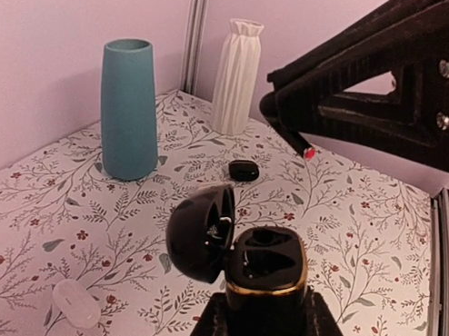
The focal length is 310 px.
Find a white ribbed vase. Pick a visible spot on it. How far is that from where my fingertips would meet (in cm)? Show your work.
Where the fingertips would meet: at (266, 306), depth ≈ 9.4 cm
White ribbed vase: at (236, 76), depth ≈ 59.5 cm
Ahead = object depth - fingertip depth = 59.5 - 9.4 = 50.1 cm
Right of the fingertips ≈ -5.6 cm
Down from the fingertips ≈ -19.5 cm
Straight-line distance = √(ahead² + right² + down²) = √(50.1² + (-5.6)² + (-19.5)²) = 54.1 cm
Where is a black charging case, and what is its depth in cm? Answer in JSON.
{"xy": [267, 284], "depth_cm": 6.9}
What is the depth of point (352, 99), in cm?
13.2
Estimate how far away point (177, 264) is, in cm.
7.2
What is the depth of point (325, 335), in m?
0.07
